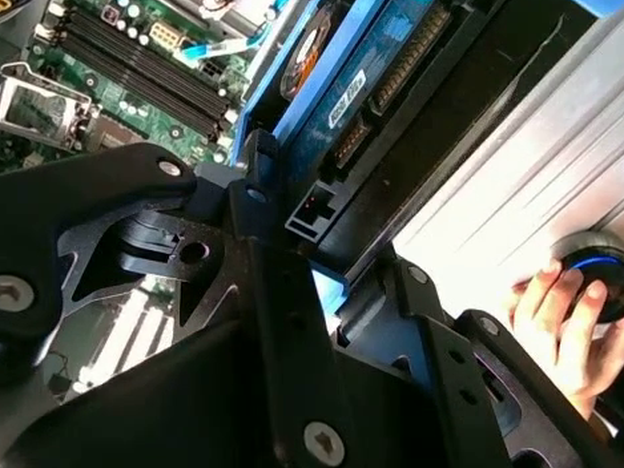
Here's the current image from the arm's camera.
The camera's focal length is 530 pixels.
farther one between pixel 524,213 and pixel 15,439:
pixel 524,213
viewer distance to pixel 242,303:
8.6 cm
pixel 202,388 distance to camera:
7.1 cm
